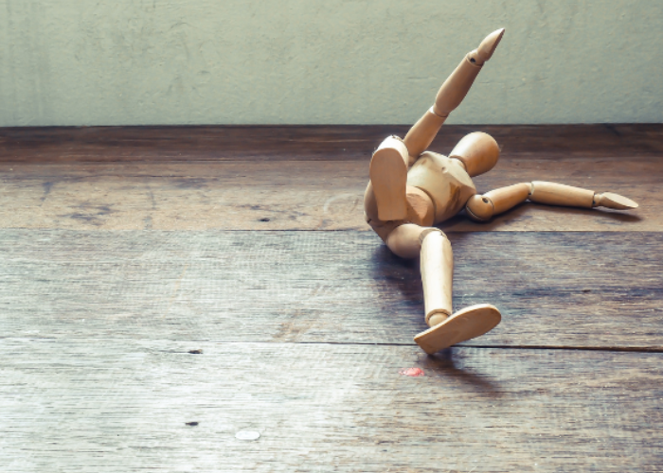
(1) Can you tell me which is farther away, the wooden artist mannequin or the spot at pixel (x=278, y=9)?
Solution: That would be the spot at pixel (x=278, y=9).
(2) Estimate the camera's range to the spot at pixel (x=356, y=1).
Solution: Approximately 993 mm.
(3) nearer the camera? the spot at pixel (x=642, y=184) or the spot at pixel (x=658, y=265)
Solution: The spot at pixel (x=658, y=265) is in front.
(4) Not the pixel distance, the real one: how far is the wooden artist mannequin near (x=446, y=194) from the spot at pixel (x=356, y=1)?
Solution: approx 371 mm
(5) Give the 3D distance separating the spot at pixel (x=278, y=9) and the spot at pixel (x=658, y=265).
Solution: Best guess: 495 mm.
